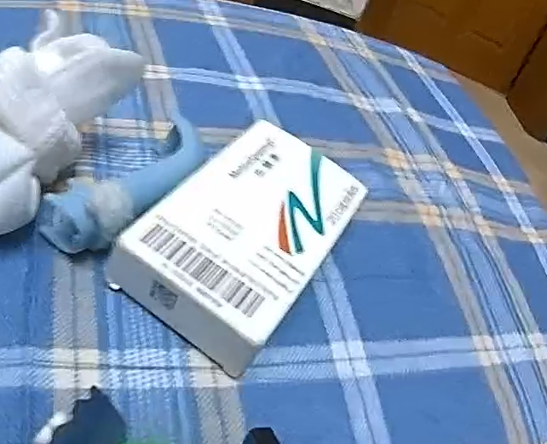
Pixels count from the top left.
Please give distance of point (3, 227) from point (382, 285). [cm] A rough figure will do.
approximately 13 centimetres

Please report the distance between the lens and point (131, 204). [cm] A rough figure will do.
approximately 15 centimetres

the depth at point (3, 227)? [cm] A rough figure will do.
approximately 13 centimetres

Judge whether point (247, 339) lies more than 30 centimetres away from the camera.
no

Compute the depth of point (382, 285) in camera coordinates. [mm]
approximately 192 millimetres

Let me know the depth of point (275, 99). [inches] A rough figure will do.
approximately 10 inches

